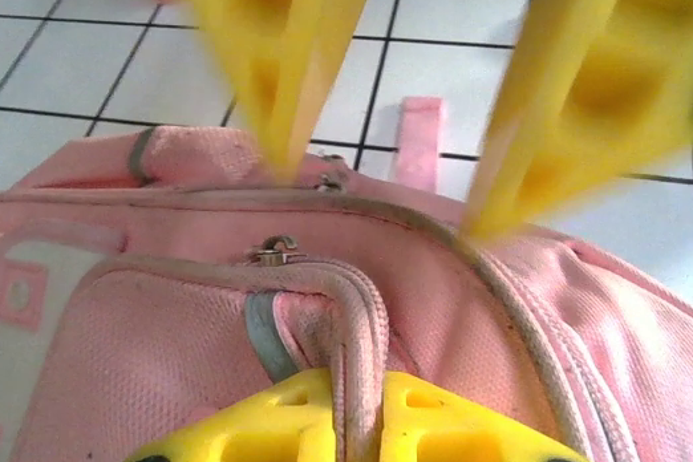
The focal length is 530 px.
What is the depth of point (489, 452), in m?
0.071
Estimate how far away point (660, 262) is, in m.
0.282
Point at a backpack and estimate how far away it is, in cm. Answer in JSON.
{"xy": [308, 278], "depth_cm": 10.8}
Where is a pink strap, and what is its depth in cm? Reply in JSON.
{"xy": [420, 124], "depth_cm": 34.8}
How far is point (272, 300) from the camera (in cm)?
11.2
